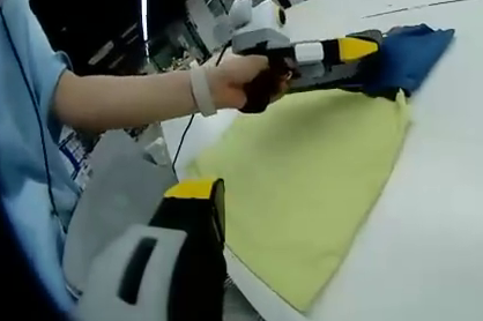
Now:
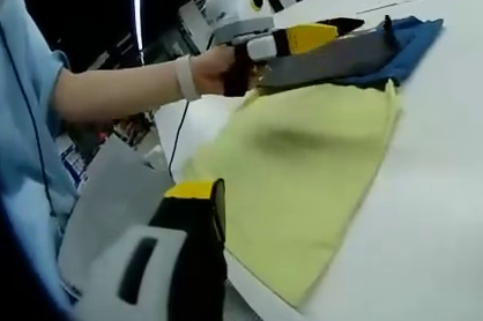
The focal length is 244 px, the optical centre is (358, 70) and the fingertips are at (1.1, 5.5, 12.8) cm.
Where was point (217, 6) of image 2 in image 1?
[241, 16]
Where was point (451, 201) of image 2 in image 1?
[456, 212]
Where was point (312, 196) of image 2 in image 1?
[320, 204]
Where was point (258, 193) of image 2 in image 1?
[265, 198]
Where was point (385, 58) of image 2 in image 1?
[395, 66]
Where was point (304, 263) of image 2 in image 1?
[312, 270]
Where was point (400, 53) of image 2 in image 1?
[410, 62]
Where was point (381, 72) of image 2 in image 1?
[392, 80]
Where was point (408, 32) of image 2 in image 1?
[419, 41]
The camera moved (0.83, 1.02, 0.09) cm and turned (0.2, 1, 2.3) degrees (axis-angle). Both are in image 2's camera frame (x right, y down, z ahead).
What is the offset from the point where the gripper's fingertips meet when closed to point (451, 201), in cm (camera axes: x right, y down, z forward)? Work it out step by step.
Match in image 1: (456, 212)
Lens distortion: too large to triangulate
Estimated depth ≈ 13.7 cm
Right of the camera ≈ 6.2 cm
Down from the camera ≈ 8.7 cm
Offset = (right, down, depth) - fingertips = (6.2, 8.7, 13.7) - (1.1, 5.5, 12.8) = (5.1, 3.2, 0.9) cm
Between the fingers? no
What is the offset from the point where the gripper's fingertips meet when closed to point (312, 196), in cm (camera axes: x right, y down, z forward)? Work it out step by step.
Match in image 1: (320, 204)
Lens distortion: too large to triangulate
Estimated depth ≈ 19.2 cm
Right of the camera ≈ -4.0 cm
Down from the camera ≈ 11.2 cm
Offset = (right, down, depth) - fingertips = (-4.0, 11.2, 19.2) - (1.1, 5.5, 12.8) = (-5.1, 5.7, 6.4) cm
Between the fingers? no
